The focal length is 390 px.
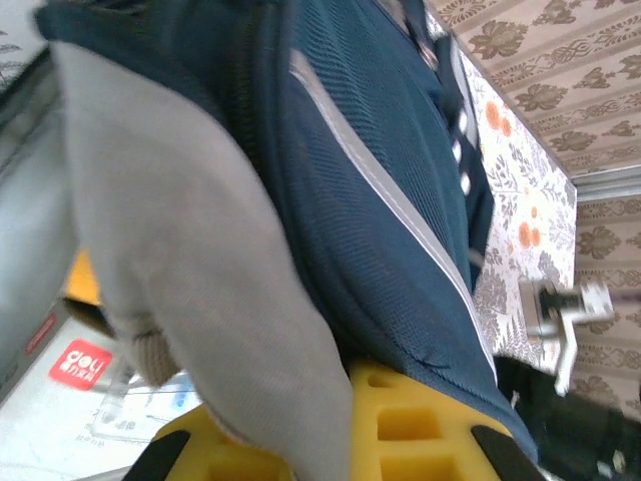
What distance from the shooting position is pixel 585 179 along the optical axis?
2.511 ft

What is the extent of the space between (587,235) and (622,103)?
0.28 m

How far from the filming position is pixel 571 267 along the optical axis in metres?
0.70

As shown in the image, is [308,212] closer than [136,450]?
Yes

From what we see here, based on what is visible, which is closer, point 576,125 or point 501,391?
point 501,391

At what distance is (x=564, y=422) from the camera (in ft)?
0.78

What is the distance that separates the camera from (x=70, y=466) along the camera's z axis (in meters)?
0.20

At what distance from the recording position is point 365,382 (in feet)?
0.24

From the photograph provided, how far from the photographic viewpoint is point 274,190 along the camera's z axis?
0.07m

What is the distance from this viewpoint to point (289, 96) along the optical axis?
0.241ft

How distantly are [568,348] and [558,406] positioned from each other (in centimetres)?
3.9

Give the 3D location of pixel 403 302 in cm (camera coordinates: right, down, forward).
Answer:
(1.7, 1.3, 8.2)

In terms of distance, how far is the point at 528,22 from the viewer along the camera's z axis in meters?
0.48

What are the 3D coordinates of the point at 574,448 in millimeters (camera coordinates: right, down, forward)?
(150, 124, 231)

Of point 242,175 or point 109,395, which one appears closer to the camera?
point 242,175

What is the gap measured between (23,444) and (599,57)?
689 millimetres

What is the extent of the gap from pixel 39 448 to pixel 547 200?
0.70 m
